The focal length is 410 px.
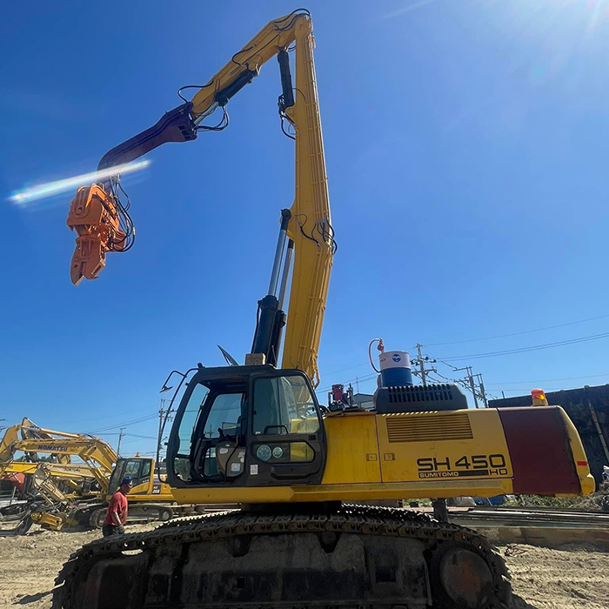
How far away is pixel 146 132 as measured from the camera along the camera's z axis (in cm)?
834

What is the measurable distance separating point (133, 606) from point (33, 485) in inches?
568

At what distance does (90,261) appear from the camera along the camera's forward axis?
6887 mm

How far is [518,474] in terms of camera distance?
4.32 meters

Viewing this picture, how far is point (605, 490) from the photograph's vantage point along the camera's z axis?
1361cm

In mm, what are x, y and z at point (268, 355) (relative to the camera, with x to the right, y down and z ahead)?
(-531, 748, 5961)

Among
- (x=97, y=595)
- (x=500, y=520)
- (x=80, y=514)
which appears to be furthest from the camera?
(x=80, y=514)

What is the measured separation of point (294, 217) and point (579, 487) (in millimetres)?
5127

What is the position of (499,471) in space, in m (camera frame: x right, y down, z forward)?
(2.08, 1.78, 4.32)

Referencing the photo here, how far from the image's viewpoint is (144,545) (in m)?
4.54

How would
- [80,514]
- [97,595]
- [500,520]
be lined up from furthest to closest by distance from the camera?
[80,514]
[500,520]
[97,595]

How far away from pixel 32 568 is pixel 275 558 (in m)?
7.36

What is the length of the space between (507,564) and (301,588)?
4301 mm

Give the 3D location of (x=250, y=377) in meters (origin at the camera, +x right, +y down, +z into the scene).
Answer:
(-0.64, 0.86, 4.79)

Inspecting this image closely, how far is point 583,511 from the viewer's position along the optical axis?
1074 cm

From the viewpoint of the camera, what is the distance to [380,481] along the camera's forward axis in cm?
432

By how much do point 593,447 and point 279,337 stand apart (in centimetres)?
2245

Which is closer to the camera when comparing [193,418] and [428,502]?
[193,418]

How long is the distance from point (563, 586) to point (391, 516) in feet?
9.33

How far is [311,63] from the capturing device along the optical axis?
7473 millimetres

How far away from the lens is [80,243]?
6.94 metres

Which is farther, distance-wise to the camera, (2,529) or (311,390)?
(2,529)
